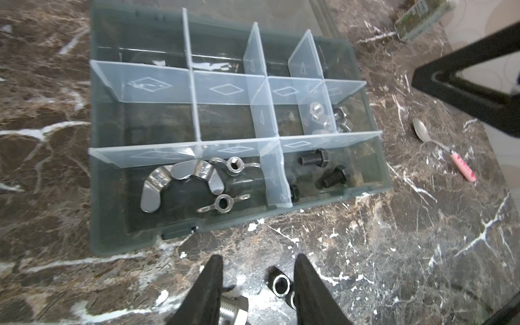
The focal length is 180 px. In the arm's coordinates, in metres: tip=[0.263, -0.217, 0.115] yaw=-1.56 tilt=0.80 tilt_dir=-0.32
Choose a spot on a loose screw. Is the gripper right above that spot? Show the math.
Loose screw: at (236, 309)
Where the gripper would land: (223, 242)
Gap right in the picture ≈ 0.011 m
Gap up in the picture ≈ -0.052 m
Picture right, in the arm's axes = (cos(yaw), sin(yaw)) = (cos(-1.56), sin(-1.56)) = (0.011, -1.000)
Picture up, in the arm's axes = (-sin(yaw), cos(yaw)) = (1.000, 0.011)
Move = gap right × picture right + gap up × picture up = 0.011 × (0.011, -1.000) + (-0.052) × (1.000, 0.011) = (-0.052, -0.012) m
New position = tip + move = (0.263, -0.217) + (-0.052, -0.012) = (0.211, -0.229) m
Length of the move = √((-0.052)² + (-0.012)²) = 0.053 m
Lined up (within 0.02 m)? 0.053 ≥ 0.02, so no
